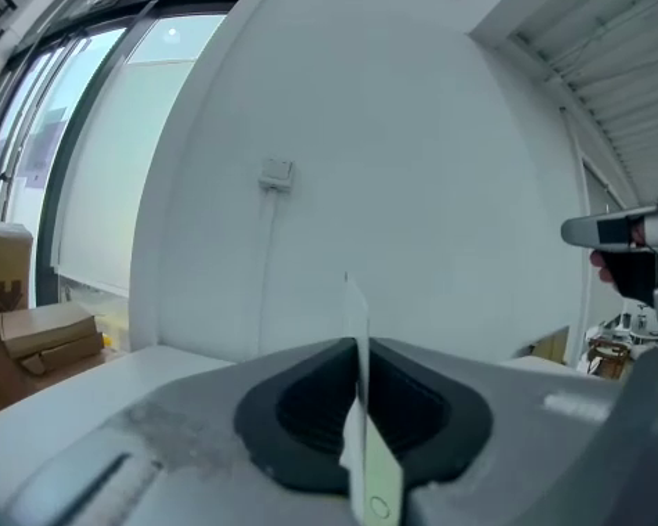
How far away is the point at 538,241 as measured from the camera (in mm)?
706

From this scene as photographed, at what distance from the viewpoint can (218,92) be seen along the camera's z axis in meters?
0.49

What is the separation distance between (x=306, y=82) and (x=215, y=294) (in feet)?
2.27

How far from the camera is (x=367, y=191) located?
0.57 meters

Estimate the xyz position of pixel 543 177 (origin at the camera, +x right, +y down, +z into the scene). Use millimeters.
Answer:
(1125, -414, 709)

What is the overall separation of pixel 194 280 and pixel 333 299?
373mm

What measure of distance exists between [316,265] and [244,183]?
29.7cm

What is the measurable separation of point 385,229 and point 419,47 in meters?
0.85

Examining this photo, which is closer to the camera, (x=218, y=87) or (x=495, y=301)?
(x=218, y=87)

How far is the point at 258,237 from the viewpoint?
0.54m

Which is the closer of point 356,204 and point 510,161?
point 356,204

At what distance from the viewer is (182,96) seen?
45.2 centimetres

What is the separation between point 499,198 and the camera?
65.0 cm

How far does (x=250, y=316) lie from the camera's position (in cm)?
54.2

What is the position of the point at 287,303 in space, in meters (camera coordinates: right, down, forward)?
(-0.110, 0.109, 0.556)

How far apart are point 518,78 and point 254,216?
168.7cm

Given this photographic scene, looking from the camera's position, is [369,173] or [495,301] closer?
[369,173]

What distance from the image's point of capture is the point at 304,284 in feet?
1.84

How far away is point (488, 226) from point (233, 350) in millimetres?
933

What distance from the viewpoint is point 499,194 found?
65.0 cm

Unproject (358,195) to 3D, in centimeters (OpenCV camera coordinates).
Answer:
(8.2, -19.2, 57.1)
